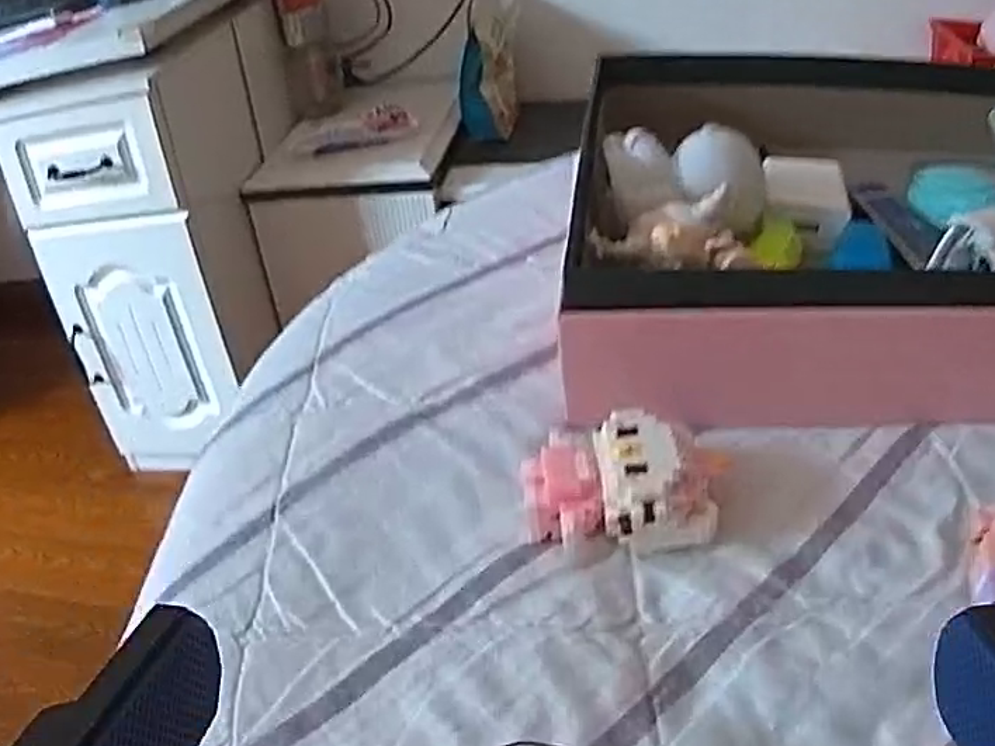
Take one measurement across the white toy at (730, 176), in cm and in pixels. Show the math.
Real size ≈ 4.3 cm
Opposite edges: (683, 140), (765, 204)
Size in pixels = √((765 − 683)² + (204 − 140)²) = 104 px
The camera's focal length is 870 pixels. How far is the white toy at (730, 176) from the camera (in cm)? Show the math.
Distance from the camera = focal length × real size ÷ size in pixels = 870 × 4.3 ÷ 104 = 36.0 cm
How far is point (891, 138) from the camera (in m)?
0.448
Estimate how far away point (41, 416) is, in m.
1.481
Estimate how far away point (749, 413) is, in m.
0.278
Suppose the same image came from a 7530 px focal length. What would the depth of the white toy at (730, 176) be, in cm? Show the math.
Distance from the camera = focal length × real size ÷ size in pixels = 7530 × 4.3 ÷ 104 = 311.3 cm
